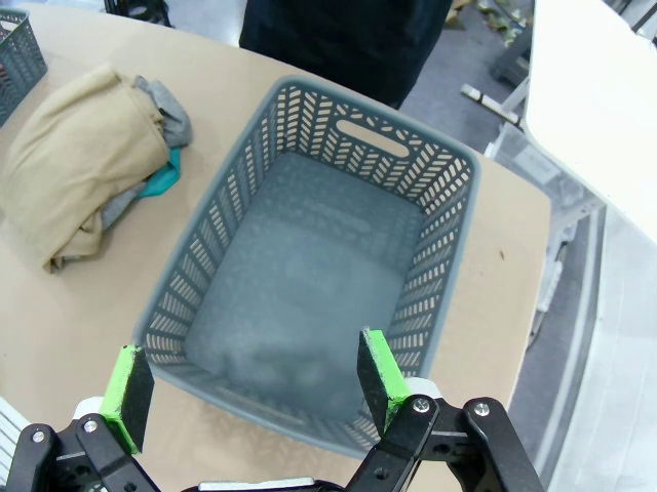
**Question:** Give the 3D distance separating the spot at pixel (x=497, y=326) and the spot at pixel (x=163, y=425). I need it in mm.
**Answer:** ~400 millimetres

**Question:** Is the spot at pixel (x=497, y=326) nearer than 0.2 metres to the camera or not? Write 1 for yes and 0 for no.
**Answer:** 0

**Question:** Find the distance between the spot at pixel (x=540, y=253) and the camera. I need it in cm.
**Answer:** ~46.4 centimetres

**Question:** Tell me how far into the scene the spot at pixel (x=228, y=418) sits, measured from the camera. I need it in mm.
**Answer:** ~351 millimetres

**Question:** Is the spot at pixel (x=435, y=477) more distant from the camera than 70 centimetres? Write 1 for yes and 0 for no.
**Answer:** 0

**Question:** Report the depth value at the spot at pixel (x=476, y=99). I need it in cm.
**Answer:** ~168.9 centimetres

